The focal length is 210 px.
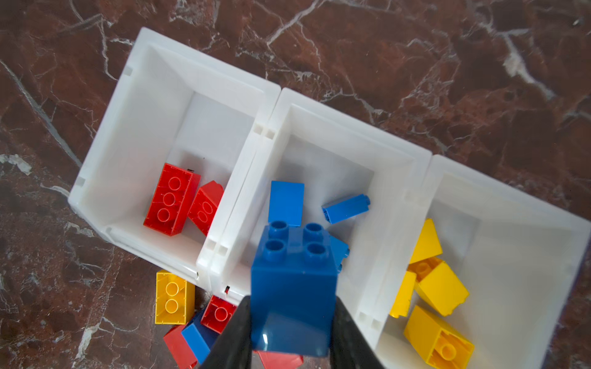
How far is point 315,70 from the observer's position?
9.37 inches

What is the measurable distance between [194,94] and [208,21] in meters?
0.084

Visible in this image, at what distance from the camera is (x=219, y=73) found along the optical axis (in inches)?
6.28

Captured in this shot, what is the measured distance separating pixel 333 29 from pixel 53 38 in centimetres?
33.6

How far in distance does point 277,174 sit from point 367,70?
15.1cm

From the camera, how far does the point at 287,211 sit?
19.7cm

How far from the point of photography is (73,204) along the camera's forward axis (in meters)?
0.161

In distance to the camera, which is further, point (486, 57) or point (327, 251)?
point (486, 57)

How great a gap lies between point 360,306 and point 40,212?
0.358 m

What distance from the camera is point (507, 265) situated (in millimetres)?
179

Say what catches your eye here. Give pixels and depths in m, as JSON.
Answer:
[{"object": "blue four-stud brick", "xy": [292, 281], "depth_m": 0.073}]

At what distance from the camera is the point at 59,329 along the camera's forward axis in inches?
9.34

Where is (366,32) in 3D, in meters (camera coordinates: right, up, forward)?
(0.090, 0.164, 0.238)

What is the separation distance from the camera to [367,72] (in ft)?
0.775

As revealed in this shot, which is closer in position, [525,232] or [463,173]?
[463,173]

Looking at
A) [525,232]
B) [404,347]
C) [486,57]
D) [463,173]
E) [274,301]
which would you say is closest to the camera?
[274,301]

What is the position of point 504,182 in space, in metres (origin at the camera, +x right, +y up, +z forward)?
(0.235, 0.003, 0.226)

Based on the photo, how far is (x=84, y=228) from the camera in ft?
0.790
